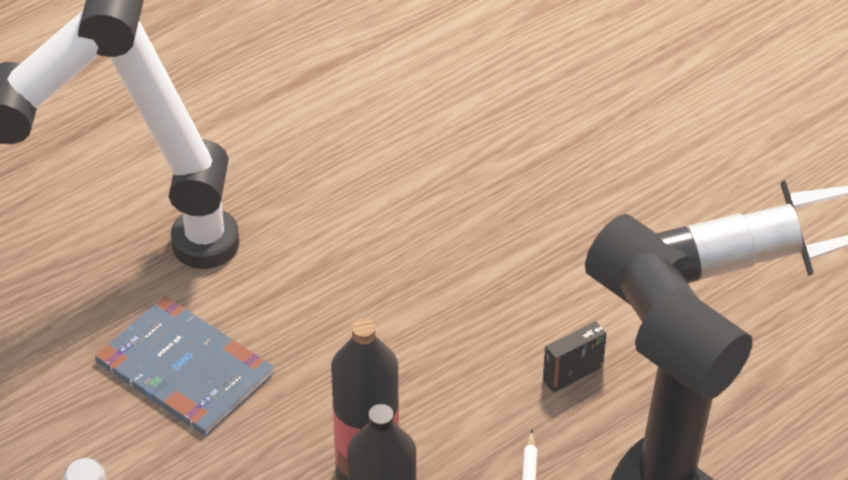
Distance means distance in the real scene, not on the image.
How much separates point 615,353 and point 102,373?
0.74 metres

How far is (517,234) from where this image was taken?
3306 mm

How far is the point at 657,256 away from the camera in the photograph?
2.75 meters

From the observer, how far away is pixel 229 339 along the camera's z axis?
314.4cm

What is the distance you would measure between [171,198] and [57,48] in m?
0.32

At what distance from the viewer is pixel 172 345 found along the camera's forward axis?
3.14 metres

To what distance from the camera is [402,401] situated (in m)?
3.09

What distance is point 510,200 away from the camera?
335.4 centimetres

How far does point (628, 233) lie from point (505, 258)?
0.51m

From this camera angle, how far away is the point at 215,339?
3144 millimetres

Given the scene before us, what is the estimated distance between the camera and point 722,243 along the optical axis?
2777 mm

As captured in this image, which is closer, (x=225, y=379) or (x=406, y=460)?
(x=406, y=460)

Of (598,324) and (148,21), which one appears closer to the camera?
(598,324)

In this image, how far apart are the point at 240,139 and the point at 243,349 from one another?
444 mm

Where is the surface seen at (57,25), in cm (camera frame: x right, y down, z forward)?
(-61.0, -35.7, 362.1)

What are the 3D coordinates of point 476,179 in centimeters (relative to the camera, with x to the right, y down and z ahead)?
(8.2, -9.4, 338.4)

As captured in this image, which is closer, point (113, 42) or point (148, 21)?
point (113, 42)
